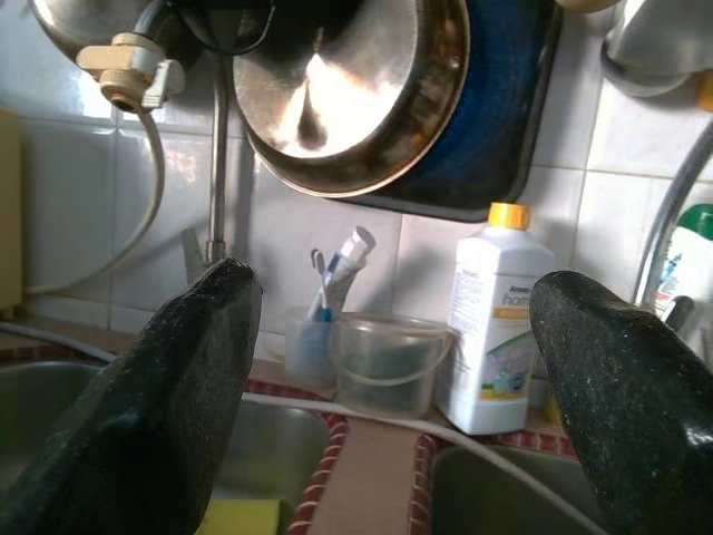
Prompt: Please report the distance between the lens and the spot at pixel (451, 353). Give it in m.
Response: Approximately 0.460 m.

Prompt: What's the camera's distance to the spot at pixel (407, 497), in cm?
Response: 33.8 cm, roughly.

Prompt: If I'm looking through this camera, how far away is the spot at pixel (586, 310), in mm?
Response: It's 82 mm away.

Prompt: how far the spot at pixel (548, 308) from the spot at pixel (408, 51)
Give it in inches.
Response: Just about 14.5 in.

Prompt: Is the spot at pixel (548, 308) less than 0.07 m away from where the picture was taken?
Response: No.

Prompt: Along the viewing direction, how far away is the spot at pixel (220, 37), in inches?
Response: Somewhere near 18.6 in.

